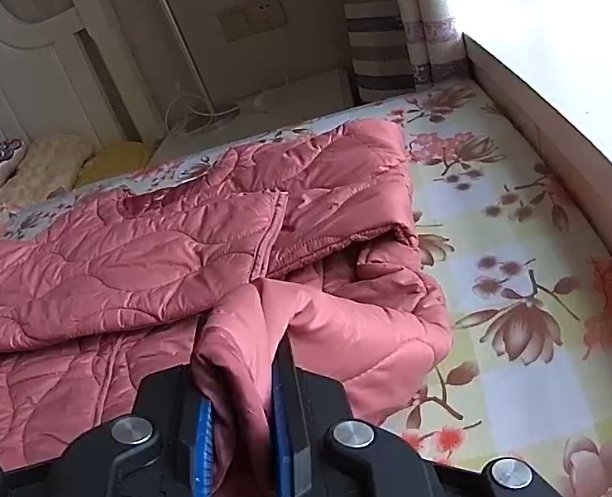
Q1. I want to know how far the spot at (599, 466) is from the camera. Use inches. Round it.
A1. 9 inches

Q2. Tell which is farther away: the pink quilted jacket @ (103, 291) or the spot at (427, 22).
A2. the spot at (427, 22)

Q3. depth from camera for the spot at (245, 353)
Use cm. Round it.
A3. 10 centimetres

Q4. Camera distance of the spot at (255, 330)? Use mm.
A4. 104 millimetres

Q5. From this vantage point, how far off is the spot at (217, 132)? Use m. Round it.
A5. 1.19 metres

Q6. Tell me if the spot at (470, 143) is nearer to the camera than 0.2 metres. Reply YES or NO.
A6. NO

